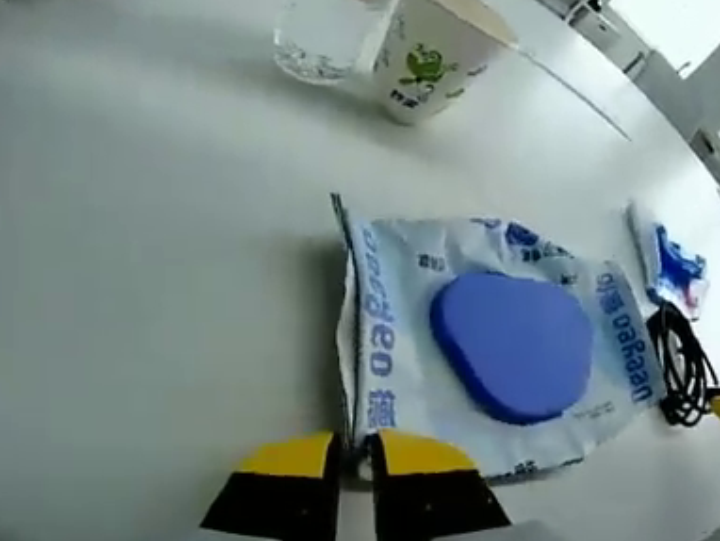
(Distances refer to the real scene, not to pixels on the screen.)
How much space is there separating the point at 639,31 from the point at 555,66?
3.845 m

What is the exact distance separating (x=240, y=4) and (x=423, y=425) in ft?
0.933

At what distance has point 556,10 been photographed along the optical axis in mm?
2507

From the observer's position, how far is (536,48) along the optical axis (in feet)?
1.620

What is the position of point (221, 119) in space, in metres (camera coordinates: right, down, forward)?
(-0.067, -0.073, 0.175)

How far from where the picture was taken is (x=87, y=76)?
0.152 meters

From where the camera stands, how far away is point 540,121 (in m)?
0.339

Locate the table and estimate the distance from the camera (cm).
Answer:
(81, 244), 12.1 cm

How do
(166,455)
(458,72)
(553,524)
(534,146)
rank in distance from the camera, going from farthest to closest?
(534,146), (458,72), (553,524), (166,455)

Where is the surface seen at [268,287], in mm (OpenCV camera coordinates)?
(-34, 6, 147)

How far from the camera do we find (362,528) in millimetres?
119

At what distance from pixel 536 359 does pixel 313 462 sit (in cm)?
12.3

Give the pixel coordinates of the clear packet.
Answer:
(487, 345)

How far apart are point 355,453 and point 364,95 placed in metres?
0.201

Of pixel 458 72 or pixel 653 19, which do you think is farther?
pixel 653 19

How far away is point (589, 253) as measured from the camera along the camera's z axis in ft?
0.864

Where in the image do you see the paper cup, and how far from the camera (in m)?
(436, 46), 0.180 m

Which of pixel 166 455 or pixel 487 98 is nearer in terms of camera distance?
pixel 166 455

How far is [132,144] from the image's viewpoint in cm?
14.8

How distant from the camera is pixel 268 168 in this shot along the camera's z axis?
0.173 meters
